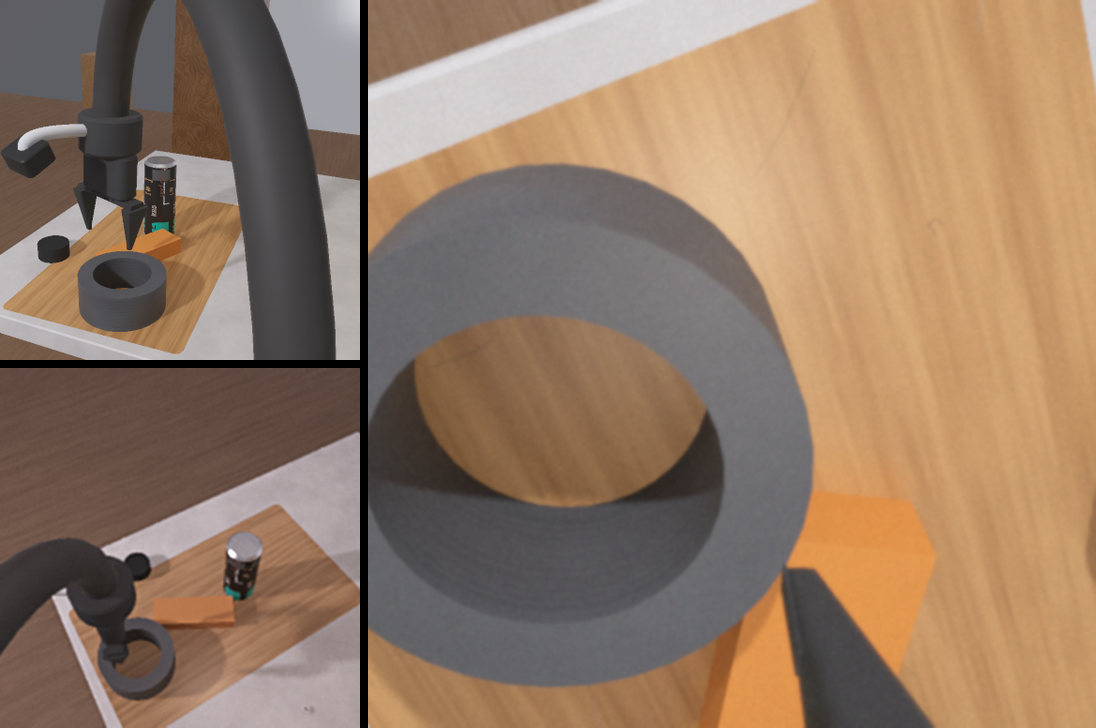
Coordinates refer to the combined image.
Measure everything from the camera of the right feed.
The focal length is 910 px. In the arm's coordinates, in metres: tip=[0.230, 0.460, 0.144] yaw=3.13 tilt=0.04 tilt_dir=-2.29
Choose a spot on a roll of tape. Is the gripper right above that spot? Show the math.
Roll of tape: pixel (493, 548)
Spot straight below the gripper: (591, 326)
Error right in the image ≈ -0.024 m
Error up in the image ≈ -0.049 m
Image right, in the arm's axes = (cos(yaw), sin(yaw)) = (cos(3.13), sin(3.13)) = (-1.000, 0.012)
Image up, in the arm's axes = (-sin(yaw), cos(yaw)) = (-0.012, -1.000)
Move = error right · image right + error up · image up = -0.024 · (-1.000, 0.012) + (-0.049) · (-0.012, -1.000) = (0.025, 0.049) m
Target = tip + move = (0.230, 0.460) + (0.025, 0.049) = (0.255, 0.509) m
Length of the move = √(0.025² + 0.049²) = 0.055 m
Lined up (within 0.02 m)? 0.055 ≥ 0.02, so no
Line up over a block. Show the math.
Block: pixel (866, 578)
Spot straight below the gripper: (591, 326)
Error right in the image ≈ 0.070 m
Error up in the image ≈ -0.059 m
Image right, in the arm's axes = (cos(yaw), sin(yaw)) = (cos(3.13), sin(3.13)) = (-1.000, 0.012)
Image up, in the arm's axes = (-sin(yaw), cos(yaw)) = (-0.012, -1.000)
Move = error right · image right + error up · image up = 0.070 · (-1.000, 0.012) + (-0.059) · (-0.012, -1.000) = (-0.069, 0.060) m
Target = tip + move = (0.230, 0.460) + (-0.069, 0.060) = (0.161, 0.520) m
Length of the move = √((-0.069)² + 0.060²) = 0.091 m
Lined up already (within 0.02 m)? 0.091 ≥ 0.02, so no
